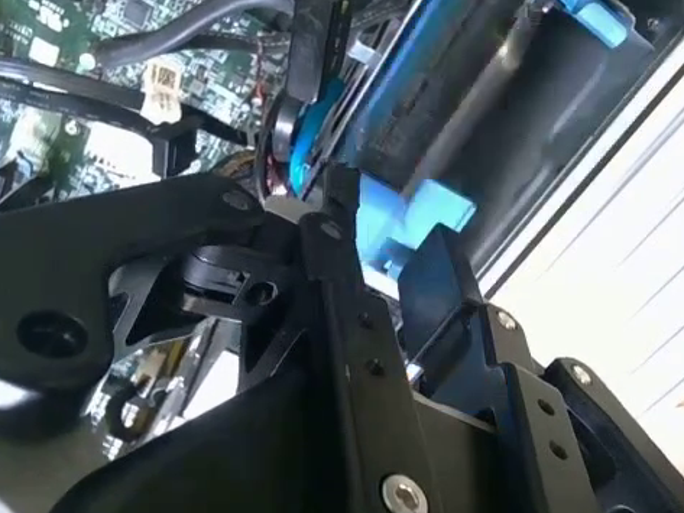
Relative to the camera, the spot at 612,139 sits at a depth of 17.1 cm.
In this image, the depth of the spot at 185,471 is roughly 6.4 cm.
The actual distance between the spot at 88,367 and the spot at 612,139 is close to 16.1 cm.
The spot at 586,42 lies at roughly 21.1 cm from the camera.
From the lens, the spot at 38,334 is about 6.8 cm away.
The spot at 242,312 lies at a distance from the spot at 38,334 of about 4.1 cm.
